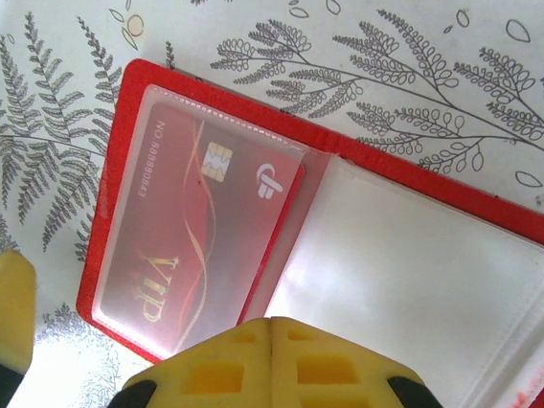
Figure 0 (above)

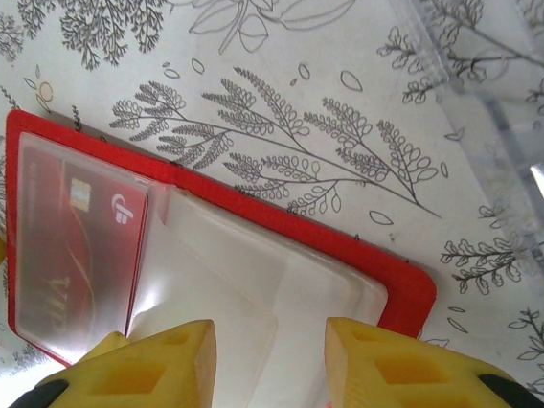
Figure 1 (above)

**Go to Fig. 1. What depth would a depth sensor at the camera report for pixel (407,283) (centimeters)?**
10.0 cm.

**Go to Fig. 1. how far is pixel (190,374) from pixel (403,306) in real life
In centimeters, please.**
Roughly 6.1 cm.

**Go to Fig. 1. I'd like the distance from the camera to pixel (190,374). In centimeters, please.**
6.8 cm.

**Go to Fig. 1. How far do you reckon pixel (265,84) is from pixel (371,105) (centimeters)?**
The distance is about 3.0 cm.

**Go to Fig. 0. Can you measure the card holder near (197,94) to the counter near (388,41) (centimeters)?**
Around 5.8 cm.

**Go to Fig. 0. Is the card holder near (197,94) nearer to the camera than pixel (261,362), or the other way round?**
Pixel (261,362), it seems.

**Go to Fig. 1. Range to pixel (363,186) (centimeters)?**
Somewhere near 10.1 cm.

